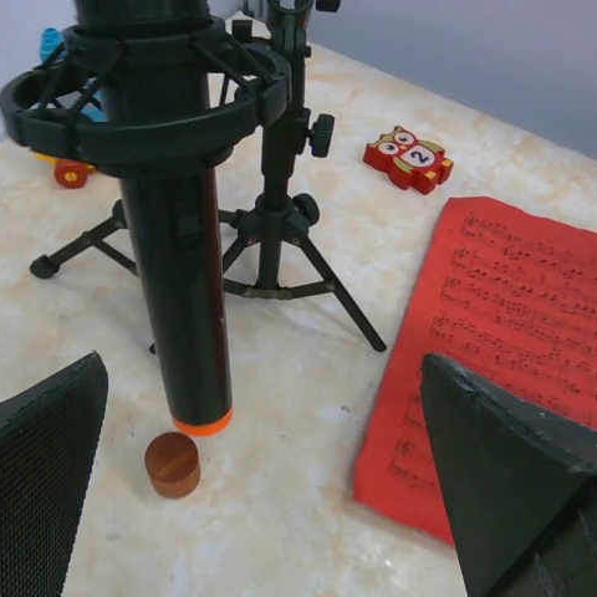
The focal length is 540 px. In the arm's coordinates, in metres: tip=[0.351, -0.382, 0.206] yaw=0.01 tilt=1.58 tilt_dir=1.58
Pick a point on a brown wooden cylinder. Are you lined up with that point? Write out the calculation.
Brown wooden cylinder: at (172, 464)
Going straight down, the gripper lands at: (258, 558)
Gap right in the picture: about -0.048 m
Gap up in the picture: about 0.039 m
Picture right, in the arm's axes = (cos(yaw), sin(yaw)) = (cos(0.01), sin(0.01)) = (1.000, 0.010)
Picture up, in the arm's axes = (-sin(yaw), cos(yaw)) = (-0.010, 1.000)
Move = gap right * picture right + gap up * picture up = -0.048 * (1.000, 0.010) + 0.039 * (-0.010, 1.000) = (-0.048, 0.039) m
Goal = tip + move = (0.351, -0.382) + (-0.048, 0.039) = (0.303, -0.343) m
Length of the move = sqrt((-0.048)^2 + 0.039^2) = 0.062 m
Lined up (within 0.02 m)? 0.062 >= 0.02, so no
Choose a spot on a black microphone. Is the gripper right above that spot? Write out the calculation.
Black microphone: at (182, 249)
Going straight down, the gripper lands at: (258, 558)
Gap right in the picture: about -0.030 m
Gap up in the picture: about 0.063 m
Picture right, in the arm's axes = (cos(yaw), sin(yaw)) = (cos(0.01), sin(0.01)) = (1.000, 0.010)
Picture up, in the arm's axes = (-sin(yaw), cos(yaw)) = (-0.010, 1.000)
Move = gap right * picture right + gap up * picture up = -0.030 * (1.000, 0.010) + 0.063 * (-0.010, 1.000) = (-0.031, 0.063) m
Goal = tip + move = (0.351, -0.382) + (-0.031, 0.063) = (0.320, -0.319) m
Length of the move = sqrt((-0.031)^2 + 0.063^2) = 0.070 m
Lined up (within 0.02 m)? 0.070 >= 0.02, so no
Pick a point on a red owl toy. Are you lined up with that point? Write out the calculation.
Red owl toy: at (409, 159)
Going straight down, the gripper lands at: (258, 558)
Gap right in the picture: about 0.130 m
Gap up in the picture: about 0.323 m
Picture right, in the arm's axes = (cos(yaw), sin(yaw)) = (cos(0.01), sin(0.01)) = (1.000, 0.010)
Picture up, in the arm's axes = (-sin(yaw), cos(yaw)) = (-0.010, 1.000)
Move = gap right * picture right + gap up * picture up = 0.130 * (1.000, 0.010) + 0.323 * (-0.010, 1.000) = (0.127, 0.324) m
Goal = tip + move = (0.351, -0.382) + (0.127, 0.324) = (0.478, -0.058) m
Length of the move = sqrt(0.127^2 + 0.324^2) = 0.348 m
Lined up (within 0.02 m)? 0.348 >= 0.02, so no
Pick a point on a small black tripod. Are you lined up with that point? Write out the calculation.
Small black tripod: at (275, 236)
Going straight down, the gripper lands at: (258, 558)
Gap right in the picture: about 0.008 m
Gap up in the picture: about 0.163 m
Picture right, in the arm's axes = (cos(yaw), sin(yaw)) = (cos(0.01), sin(0.01)) = (1.000, 0.010)
Picture up, in the arm's axes = (-sin(yaw), cos(yaw)) = (-0.010, 1.000)
Move = gap right * picture right + gap up * picture up = 0.008 * (1.000, 0.010) + 0.163 * (-0.010, 1.000) = (0.006, 0.163) m
Goal = tip + move = (0.351, -0.382) + (0.006, 0.163) = (0.357, -0.219) m
Length of the move = sqrt(0.006^2 + 0.163^2) = 0.163 m
Lined up (within 0.02 m)? 0.163 >= 0.02, so no
